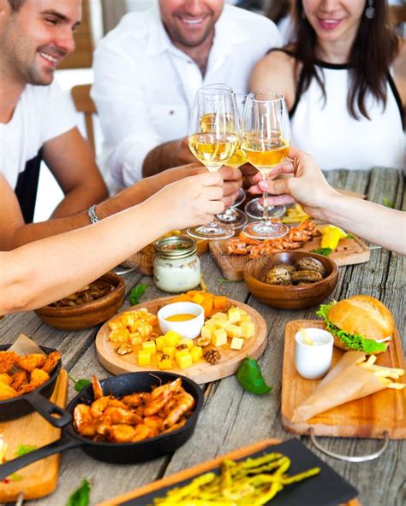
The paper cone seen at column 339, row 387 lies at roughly 125 cm from the camera.
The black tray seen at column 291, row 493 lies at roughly 111 cm from the camera.
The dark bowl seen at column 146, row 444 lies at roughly 117 cm from the camera.
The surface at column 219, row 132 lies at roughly 151 cm from the camera.
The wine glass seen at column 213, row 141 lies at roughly 152 cm from the camera.
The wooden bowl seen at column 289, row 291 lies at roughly 151 cm from the camera.
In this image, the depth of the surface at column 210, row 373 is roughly 135 cm.
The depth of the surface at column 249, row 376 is 133 cm.
